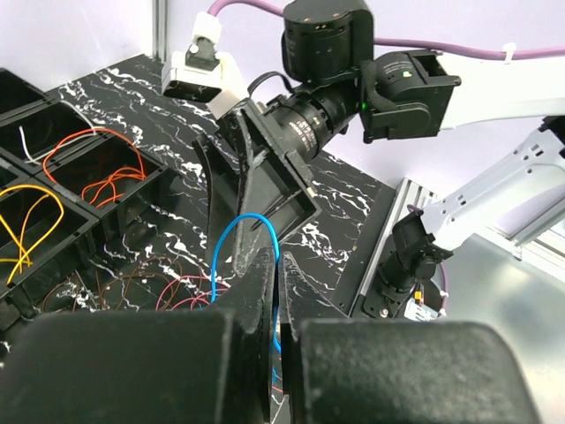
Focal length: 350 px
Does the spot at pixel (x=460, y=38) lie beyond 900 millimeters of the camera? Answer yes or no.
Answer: No
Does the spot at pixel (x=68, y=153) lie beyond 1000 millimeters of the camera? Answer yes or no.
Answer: No
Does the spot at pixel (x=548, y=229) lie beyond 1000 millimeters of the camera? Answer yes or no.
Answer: No
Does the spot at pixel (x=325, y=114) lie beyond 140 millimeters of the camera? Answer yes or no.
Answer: Yes
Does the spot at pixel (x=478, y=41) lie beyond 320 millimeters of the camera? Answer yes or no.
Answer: Yes
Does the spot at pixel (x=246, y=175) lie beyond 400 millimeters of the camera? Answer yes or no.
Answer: No
